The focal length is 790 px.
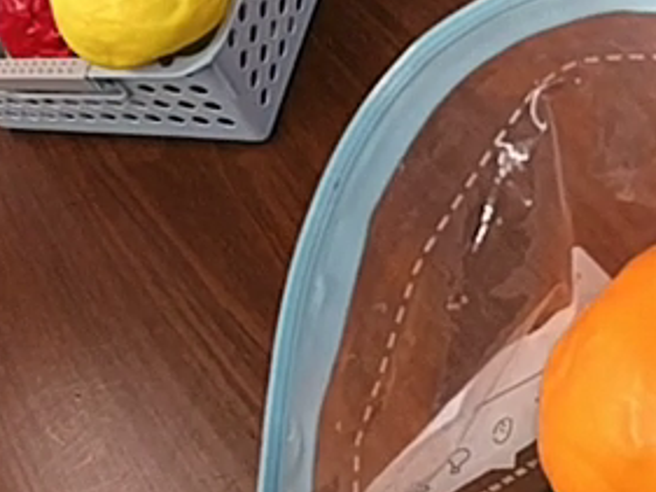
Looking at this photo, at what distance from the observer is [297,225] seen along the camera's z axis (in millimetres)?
375

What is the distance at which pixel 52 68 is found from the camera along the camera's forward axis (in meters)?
0.349

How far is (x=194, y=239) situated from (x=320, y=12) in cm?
14.3

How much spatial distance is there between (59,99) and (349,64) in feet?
0.502

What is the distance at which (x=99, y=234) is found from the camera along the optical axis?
409 millimetres

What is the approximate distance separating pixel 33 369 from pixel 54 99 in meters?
0.140

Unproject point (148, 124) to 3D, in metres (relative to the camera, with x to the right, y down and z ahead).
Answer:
(-0.095, -0.063, 0.406)

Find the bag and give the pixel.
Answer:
[461,252]

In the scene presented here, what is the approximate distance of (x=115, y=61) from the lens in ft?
1.014

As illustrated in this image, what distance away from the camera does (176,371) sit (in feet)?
1.192

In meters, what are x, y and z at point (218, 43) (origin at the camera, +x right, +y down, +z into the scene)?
(-0.047, -0.084, 0.322)

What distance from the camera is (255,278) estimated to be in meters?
0.370

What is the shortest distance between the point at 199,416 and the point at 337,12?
0.738 feet

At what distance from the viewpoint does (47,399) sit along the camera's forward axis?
0.379 metres

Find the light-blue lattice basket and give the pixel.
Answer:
[250, 43]

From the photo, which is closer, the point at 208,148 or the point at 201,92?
the point at 201,92

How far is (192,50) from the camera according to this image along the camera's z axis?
32.6 cm
